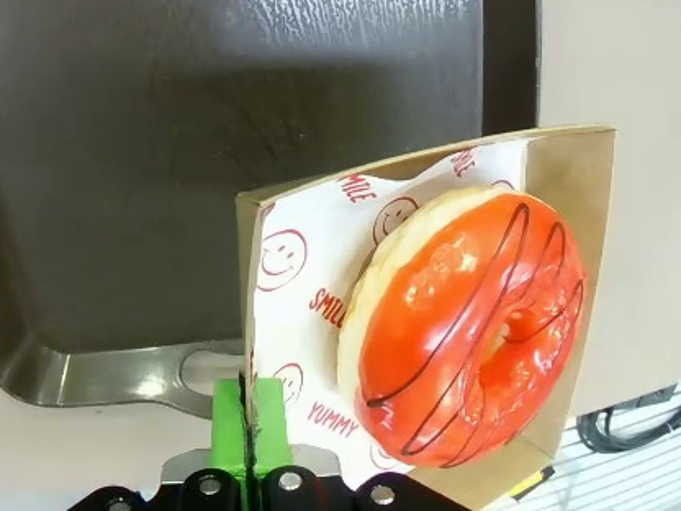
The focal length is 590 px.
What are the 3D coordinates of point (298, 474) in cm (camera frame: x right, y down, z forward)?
(-0.7, 3.9, 10.1)

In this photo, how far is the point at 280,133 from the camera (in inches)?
10.69

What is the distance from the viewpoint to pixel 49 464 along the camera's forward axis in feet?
1.104

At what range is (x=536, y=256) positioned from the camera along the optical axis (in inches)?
6.62

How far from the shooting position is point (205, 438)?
348 mm

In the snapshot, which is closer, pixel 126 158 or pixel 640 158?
pixel 126 158

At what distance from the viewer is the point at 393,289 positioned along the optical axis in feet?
0.505

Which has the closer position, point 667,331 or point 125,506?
point 125,506

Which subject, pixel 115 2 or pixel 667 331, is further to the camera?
pixel 667 331

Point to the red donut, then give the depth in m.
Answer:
(467, 326), 0.159 m

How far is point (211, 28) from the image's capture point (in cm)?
24.3

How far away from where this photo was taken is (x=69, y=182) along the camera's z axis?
0.260 metres

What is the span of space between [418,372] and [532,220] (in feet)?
0.178

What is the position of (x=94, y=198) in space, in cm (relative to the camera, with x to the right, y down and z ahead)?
(-11.8, -2.7, 26.7)

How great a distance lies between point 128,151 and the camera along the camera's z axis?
0.260 metres

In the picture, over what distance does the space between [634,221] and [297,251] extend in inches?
11.01

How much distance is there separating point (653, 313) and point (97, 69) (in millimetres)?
388

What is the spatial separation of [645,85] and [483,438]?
9.30 inches
